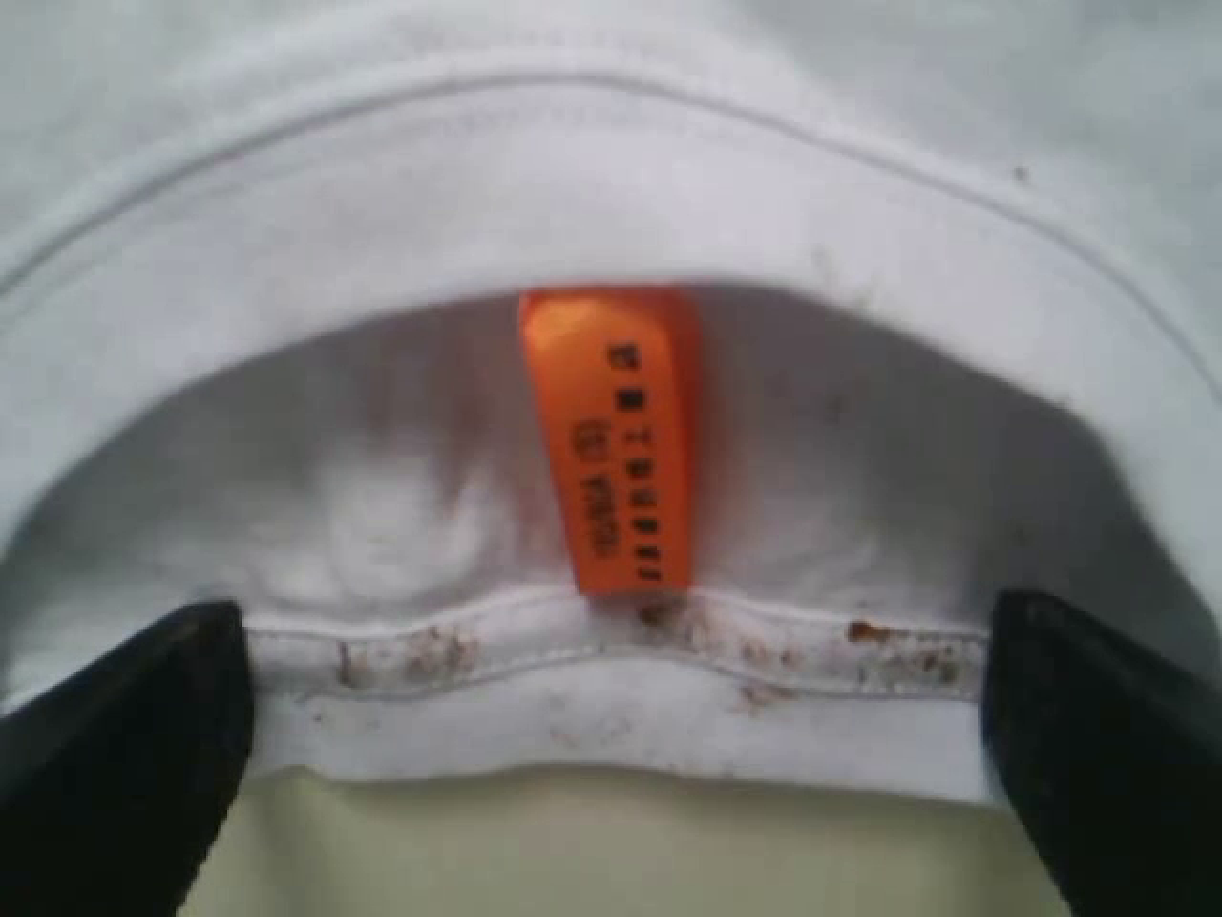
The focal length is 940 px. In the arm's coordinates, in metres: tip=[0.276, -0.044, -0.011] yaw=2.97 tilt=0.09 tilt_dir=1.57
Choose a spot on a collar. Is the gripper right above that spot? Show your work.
Collar: pixel (611, 669)
Where the gripper would land: (620, 667)
Offset right in the image ≈ -0.001 m
Offset up in the image ≈ 0.003 m
Image right, in the arm's axes = (cos(yaw), sin(yaw)) = (cos(2.97), sin(2.97)) = (-0.985, 0.171)
Image up, in the arm's axes = (-sin(yaw), cos(yaw)) = (-0.171, -0.985)
Move = offset right × image right + offset up × image up = -0.001 × (-0.985, 0.171) + 0.003 × (-0.171, -0.985) = (0.000, -0.003) m
Goal = tip + move = (0.276, -0.044) + (0.000, -0.003) = (0.276, -0.047) m
Distance to move = √(0.000² + (-0.003)²) = 0.003 m
Lined up (within 0.02 m)? 0.003 < 0.02, so yes
